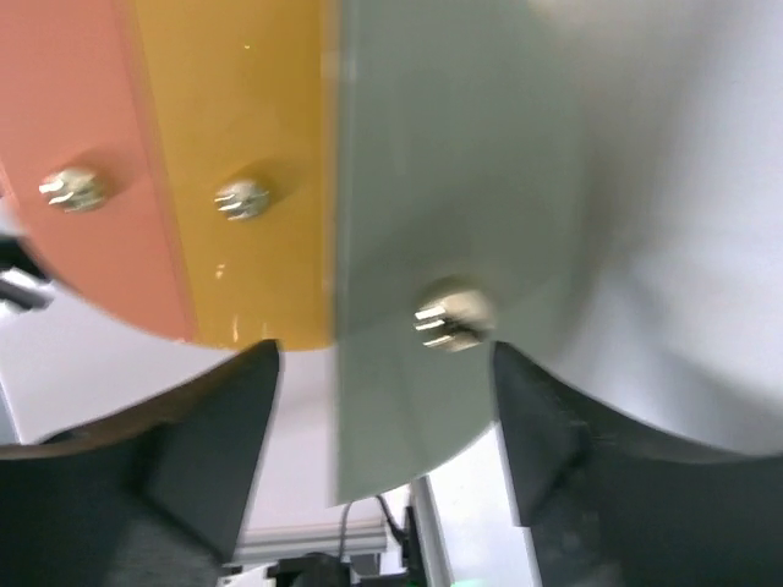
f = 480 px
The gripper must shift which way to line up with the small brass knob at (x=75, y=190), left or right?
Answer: left
